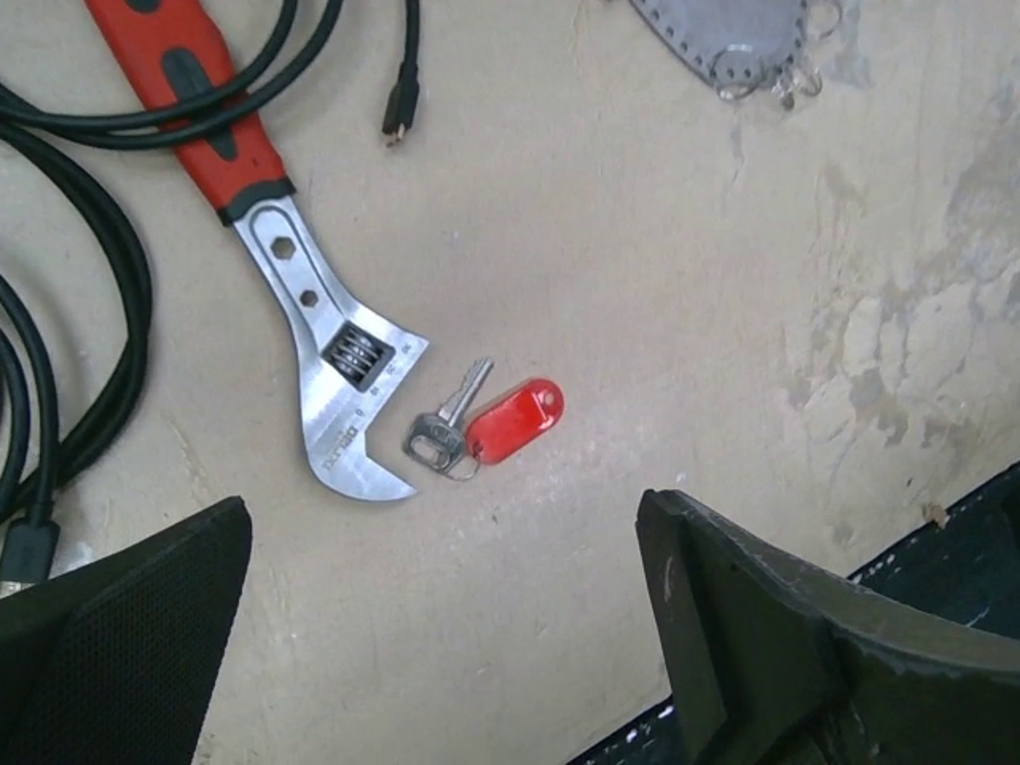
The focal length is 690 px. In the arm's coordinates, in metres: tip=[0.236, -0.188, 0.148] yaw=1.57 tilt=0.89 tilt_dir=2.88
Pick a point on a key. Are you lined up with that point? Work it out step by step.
Key: pixel (437, 442)
Where the gripper would land if it went straight down: (371, 453)
Offset right in the picture ≈ 0.029 m
Offset up in the picture ≈ 0.003 m
Picture right, in the arm's axes = (cos(yaw), sin(yaw)) = (cos(1.57), sin(1.57)) = (0.001, 1.000)
Picture up, in the arm's axes = (-sin(yaw), cos(yaw)) = (-1.000, 0.001)
Move = offset right × picture right + offset up × picture up = 0.029 × (0.001, 1.000) + 0.003 × (-1.000, 0.001) = (-0.003, 0.029) m
Goal = tip + move = (0.236, -0.188) + (-0.003, 0.029) = (0.233, -0.159) m
Distance to move = √((-0.003)² + 0.029²) = 0.029 m
Lined up (within 0.02 m)? 0.029 ≥ 0.02, so no
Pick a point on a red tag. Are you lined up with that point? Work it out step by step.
Red tag: pixel (521, 415)
Where the gripper would land if it went straight down: (371, 453)
Offset right in the picture ≈ 0.065 m
Offset up in the picture ≈ 0.014 m
Picture right, in the arm's axes = (cos(yaw), sin(yaw)) = (cos(1.57), sin(1.57)) = (0.001, 1.000)
Picture up, in the arm's axes = (-sin(yaw), cos(yaw)) = (-1.000, 0.001)
Move = offset right × picture right + offset up × picture up = 0.065 × (0.001, 1.000) + 0.014 × (-1.000, 0.001) = (-0.014, 0.065) m
Goal = tip + move = (0.236, -0.188) + (-0.014, 0.065) = (0.222, -0.123) m
Distance to move = √((-0.014)² + 0.065²) = 0.066 m
Lined up (within 0.02 m)? 0.066 ≥ 0.02, so no
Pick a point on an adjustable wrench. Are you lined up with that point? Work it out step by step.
Adjustable wrench: pixel (164, 39)
Where the gripper would land if it went straight down: (371, 453)
Offset right in the picture ≈ -0.074 m
Offset up in the picture ≈ 0.145 m
Picture right, in the arm's axes = (cos(yaw), sin(yaw)) = (cos(1.57), sin(1.57)) = (0.001, 1.000)
Picture up, in the arm's axes = (-sin(yaw), cos(yaw)) = (-1.000, 0.001)
Move = offset right × picture right + offset up × picture up = -0.074 × (0.001, 1.000) + 0.145 × (-1.000, 0.001) = (-0.145, -0.074) m
Goal = tip + move = (0.236, -0.188) + (-0.145, -0.074) = (0.091, -0.262) m
Distance to move = √((-0.145)² + (-0.074)²) = 0.163 m
Lined up (within 0.02 m)? 0.163 ≥ 0.02, so no
